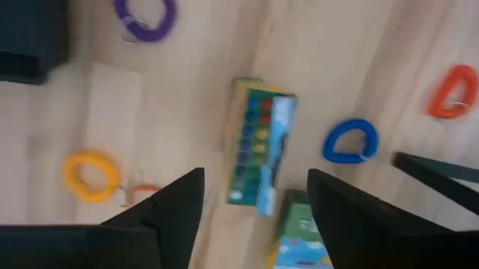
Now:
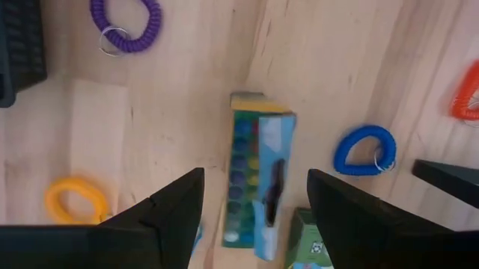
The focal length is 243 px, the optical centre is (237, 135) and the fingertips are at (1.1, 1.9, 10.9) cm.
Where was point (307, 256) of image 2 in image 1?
[294, 231]
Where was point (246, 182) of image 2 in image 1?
[252, 149]
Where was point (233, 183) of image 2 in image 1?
[242, 149]
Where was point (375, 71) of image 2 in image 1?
[364, 70]
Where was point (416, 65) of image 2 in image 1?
[401, 67]
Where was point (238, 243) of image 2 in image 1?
[241, 201]
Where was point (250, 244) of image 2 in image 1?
[252, 202]
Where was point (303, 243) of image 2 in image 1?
[291, 220]
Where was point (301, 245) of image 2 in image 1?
[290, 222]
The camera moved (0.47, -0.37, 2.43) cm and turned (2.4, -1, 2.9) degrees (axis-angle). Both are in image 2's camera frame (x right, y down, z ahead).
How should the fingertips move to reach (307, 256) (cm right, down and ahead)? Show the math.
Match in image 1: (294, 231)
Lens distortion: small
With the camera's turn undone = (294, 231) rotated by (-2.4, 1, -2.9) degrees = (305, 240)
Parallax in y = 240 - 256 = -16 px
Pixels from centre = 240 - 135 = 105 px
Depth = (focal length * move down - pixels from centre * move ahead) / parallax = (243 * (-0.37) - 105 * 2.43) / (-16) = (-89.91 - 255.15) / (-16) = -345.06 / (-16) = 21.6 cm
Right of the camera = (x - centre x) * depth / focal length = (307 - 237) * 21.6 / 243 = 6.2 cm
Down from the camera = (y - centre y) * depth / focal length = (256 - 135) * 21.6 / 243 = 10.8 cm
From the fingertips = (right, down, depth) - fingertips = (6.2, 10.8, 21.6) - (1.1, 1.9, 10.9) = (5.1, 8.9, 10.7) cm
If I closed now, would that point be between the fingertips? no
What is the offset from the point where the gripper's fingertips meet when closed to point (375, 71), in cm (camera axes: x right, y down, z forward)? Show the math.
Match in image 1: (364, 70)
Lens distortion: small
With the camera's turn undone = (364, 70) rotated by (-2.4, 1, -2.9) degrees = (365, 74)
Parallax in x = 365 - 375 = -10 px
Pixels from centre = 365 - 237 = 128 px
Depth = (focal length * move right - pixels from centre * move ahead) / parallax = (243 * 0.47 - 128 * 2.43) / (-10) = (114.21 - 311.04) / (-10) = -196.83 / (-10) = 19.7 cm
Right of the camera ≈ 11.3 cm
Down from the camera ≈ -5.3 cm
From the fingertips = (right, down, depth) - fingertips = (11.3, -5.3, 19.7) - (1.1, 1.9, 10.9) = (10.2, -7.2, 8.8) cm
If I closed now, would that point be between the fingertips? no
